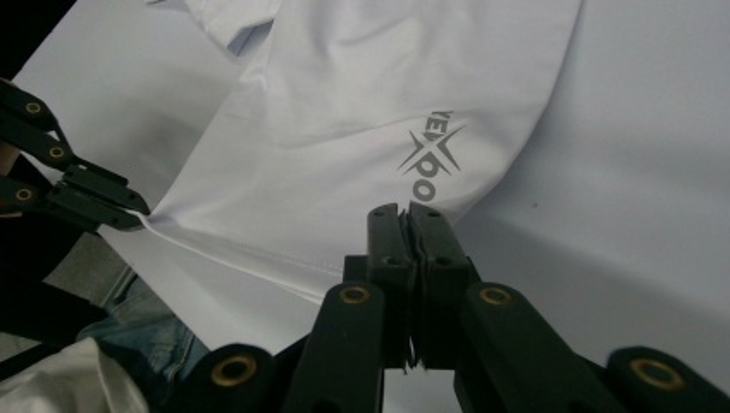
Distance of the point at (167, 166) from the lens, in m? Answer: The depth is 0.249 m.
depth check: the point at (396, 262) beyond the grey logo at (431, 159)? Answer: no
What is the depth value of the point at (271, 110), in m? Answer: About 0.207 m from the camera.
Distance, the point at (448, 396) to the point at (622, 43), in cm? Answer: Looks like 14.8 cm.
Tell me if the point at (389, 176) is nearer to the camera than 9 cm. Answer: no
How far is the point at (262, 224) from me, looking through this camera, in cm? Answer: About 17.8 cm.
